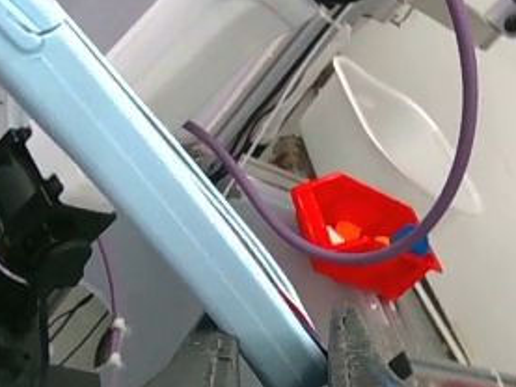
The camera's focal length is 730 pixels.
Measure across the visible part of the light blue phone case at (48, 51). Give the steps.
Actual size ≈ 1.3 cm
Edge pixels: (8, 89), (76, 26)
Apparent size = √((76 − 8)² + (89 − 26)²) = 93 px
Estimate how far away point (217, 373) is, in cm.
10.1
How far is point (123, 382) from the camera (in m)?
0.582
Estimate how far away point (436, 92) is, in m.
2.707
